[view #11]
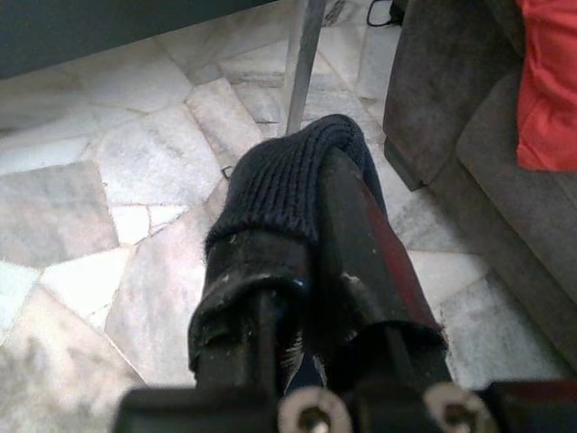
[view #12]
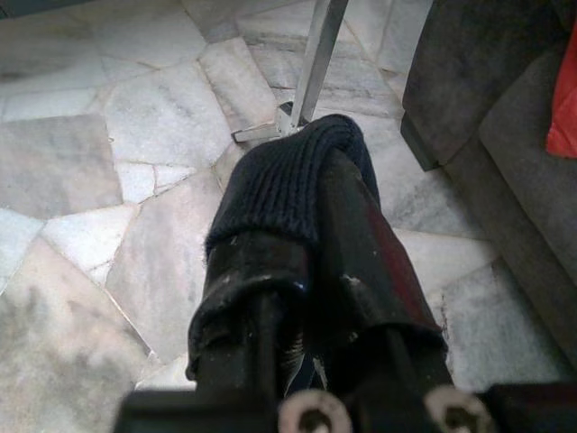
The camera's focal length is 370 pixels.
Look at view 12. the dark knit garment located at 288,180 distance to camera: 2.7in
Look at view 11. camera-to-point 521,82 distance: 16.9in
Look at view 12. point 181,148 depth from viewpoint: 31.4in
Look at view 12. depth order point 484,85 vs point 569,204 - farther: point 484,85
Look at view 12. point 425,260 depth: 28.6in
